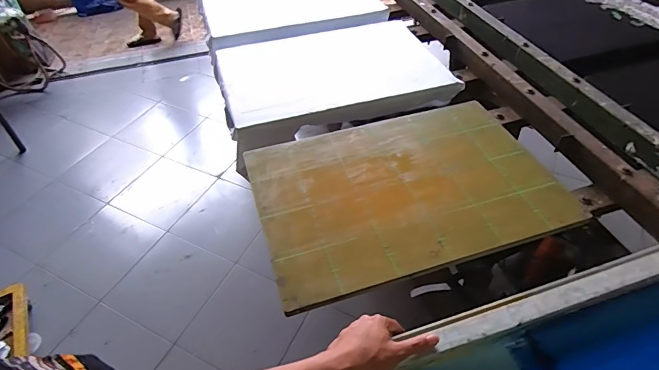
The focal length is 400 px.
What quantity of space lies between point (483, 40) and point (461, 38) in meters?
0.182

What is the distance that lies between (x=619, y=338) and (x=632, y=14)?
1340mm

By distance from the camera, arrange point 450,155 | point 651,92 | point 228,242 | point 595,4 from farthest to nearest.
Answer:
point 228,242 → point 595,4 → point 651,92 → point 450,155

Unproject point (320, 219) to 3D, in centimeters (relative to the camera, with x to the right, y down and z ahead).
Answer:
(-1.8, 6.7, 76.5)

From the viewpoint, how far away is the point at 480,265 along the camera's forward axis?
1.431m

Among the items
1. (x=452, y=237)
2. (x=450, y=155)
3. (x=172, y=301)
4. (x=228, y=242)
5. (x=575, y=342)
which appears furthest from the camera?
(x=228, y=242)

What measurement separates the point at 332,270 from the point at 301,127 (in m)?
0.489

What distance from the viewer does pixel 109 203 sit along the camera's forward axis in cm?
225.3

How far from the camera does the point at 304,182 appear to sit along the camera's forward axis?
32.80 inches

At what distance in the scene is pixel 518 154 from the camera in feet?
2.901

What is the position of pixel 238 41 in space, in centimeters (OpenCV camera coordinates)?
(-31.1, -49.0, 135.1)

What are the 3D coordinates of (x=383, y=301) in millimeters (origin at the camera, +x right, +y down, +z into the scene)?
(197, 423, 1439)

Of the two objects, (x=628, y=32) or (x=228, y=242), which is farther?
(x=228, y=242)

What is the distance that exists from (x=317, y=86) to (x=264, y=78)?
163 millimetres

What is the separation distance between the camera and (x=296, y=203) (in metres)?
0.794

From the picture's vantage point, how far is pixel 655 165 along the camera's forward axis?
2.763ft

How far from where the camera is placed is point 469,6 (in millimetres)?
1352

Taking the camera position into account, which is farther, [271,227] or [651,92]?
[651,92]

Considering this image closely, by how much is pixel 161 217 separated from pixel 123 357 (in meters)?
0.734

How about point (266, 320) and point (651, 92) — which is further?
point (266, 320)

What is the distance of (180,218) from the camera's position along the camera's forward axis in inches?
83.54

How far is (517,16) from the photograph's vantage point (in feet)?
4.695

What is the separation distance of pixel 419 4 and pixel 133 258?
1748 mm
